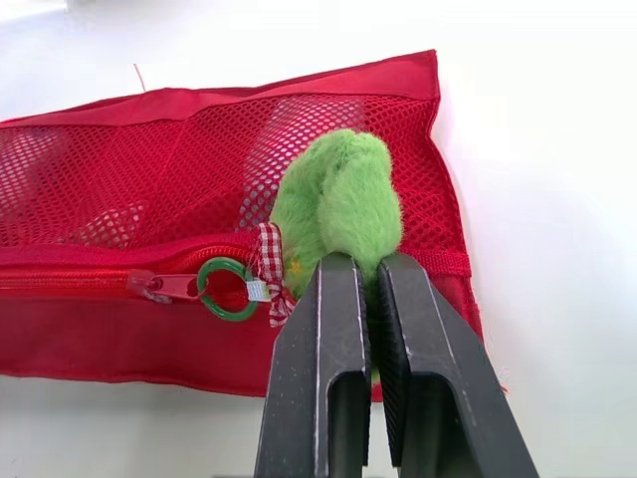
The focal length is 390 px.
* **pixel (263, 97) vs the zipper slider at pixel (158, 288) depth delta (inches):** 3.3
* **depth at pixel (392, 313) (inches):** 2.7
* **measured depth of pixel (121, 196) (inches):** 7.1
* **pixel (464, 225) camera distance (inches):** 6.0
